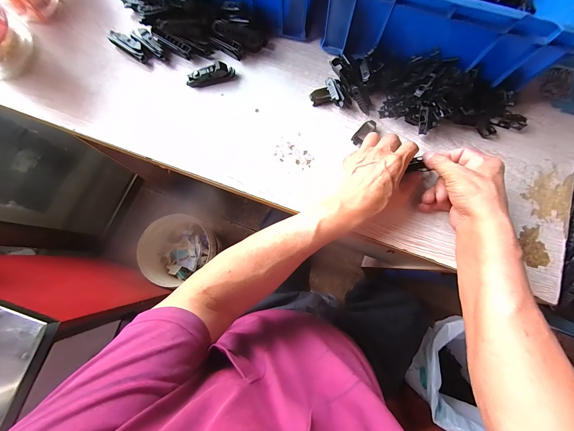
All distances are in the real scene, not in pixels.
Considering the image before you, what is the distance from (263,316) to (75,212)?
3.858ft

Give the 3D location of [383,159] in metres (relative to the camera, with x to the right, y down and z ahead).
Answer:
(0.125, -0.072, 0.313)

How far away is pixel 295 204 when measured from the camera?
1.213 feet

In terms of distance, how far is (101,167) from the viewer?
115.4 cm

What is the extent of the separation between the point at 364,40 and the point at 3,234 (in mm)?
1137

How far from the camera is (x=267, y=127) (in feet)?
1.302

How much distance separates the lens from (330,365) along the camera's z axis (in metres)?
0.307

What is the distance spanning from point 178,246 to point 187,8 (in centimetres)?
85.1

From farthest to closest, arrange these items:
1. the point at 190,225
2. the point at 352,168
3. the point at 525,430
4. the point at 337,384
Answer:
1. the point at 190,225
2. the point at 352,168
3. the point at 337,384
4. the point at 525,430

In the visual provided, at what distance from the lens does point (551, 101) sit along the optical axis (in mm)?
409

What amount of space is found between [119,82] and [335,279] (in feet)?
3.327

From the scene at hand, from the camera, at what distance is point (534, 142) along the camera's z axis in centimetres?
38.9

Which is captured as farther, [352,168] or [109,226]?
[109,226]

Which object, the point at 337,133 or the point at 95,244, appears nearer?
the point at 337,133

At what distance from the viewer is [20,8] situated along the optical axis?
396mm

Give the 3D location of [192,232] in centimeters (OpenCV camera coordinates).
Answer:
(-40.8, 7.5, 104.1)

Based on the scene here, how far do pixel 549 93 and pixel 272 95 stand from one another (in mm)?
473

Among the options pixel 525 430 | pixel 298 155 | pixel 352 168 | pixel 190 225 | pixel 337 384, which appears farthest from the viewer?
pixel 190 225

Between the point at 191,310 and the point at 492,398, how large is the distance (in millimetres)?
314

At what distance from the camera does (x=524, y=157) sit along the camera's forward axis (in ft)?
1.251

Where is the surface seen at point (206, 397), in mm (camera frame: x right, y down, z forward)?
(-71, 159, 211)

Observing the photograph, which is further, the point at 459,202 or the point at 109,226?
the point at 109,226

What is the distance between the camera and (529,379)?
8.55 inches
